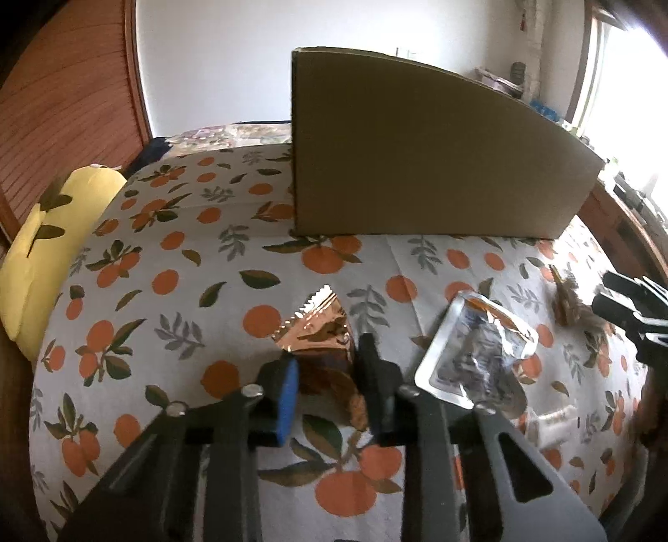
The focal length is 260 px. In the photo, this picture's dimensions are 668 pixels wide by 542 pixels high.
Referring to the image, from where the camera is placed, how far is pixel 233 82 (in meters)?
1.314

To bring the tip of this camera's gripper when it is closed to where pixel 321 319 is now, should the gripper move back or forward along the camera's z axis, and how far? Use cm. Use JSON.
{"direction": "back", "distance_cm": 2.2}

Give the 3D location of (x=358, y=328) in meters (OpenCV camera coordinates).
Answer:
(0.014, 0.029, 0.138)

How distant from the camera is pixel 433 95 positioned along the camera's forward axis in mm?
100

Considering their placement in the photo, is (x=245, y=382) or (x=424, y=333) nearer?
(x=245, y=382)

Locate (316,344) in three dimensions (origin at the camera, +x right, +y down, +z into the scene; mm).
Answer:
(-6, 28, 102)

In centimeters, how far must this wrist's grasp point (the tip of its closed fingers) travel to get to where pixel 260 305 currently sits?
4.6

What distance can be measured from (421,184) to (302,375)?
132mm

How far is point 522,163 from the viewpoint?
134 mm

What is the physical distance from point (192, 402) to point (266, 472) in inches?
1.96

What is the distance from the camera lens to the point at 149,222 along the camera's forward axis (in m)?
0.181

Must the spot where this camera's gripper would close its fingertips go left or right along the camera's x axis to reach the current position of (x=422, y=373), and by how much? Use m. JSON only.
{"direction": "right", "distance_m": 0.047}

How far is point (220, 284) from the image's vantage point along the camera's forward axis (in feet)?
0.486

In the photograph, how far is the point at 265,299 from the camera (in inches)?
5.71

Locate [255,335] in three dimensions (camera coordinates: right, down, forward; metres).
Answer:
(-0.041, 0.031, 0.130)

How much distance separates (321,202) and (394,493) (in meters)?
0.167

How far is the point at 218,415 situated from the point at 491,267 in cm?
20.5

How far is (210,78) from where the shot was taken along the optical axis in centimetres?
123.9

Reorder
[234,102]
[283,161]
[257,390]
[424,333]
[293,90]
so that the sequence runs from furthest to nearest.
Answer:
[234,102]
[283,161]
[424,333]
[293,90]
[257,390]

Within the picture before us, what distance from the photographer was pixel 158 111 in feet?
4.244

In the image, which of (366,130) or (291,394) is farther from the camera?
(366,130)

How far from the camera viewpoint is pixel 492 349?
0.374 ft

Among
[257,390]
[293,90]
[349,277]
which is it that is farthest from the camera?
[349,277]

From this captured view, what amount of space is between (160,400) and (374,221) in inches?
6.84

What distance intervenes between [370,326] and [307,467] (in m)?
0.082

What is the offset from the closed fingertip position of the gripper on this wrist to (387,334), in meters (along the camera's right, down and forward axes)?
(0.030, -0.003, 0.007)

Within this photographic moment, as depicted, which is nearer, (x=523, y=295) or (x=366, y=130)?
(x=366, y=130)
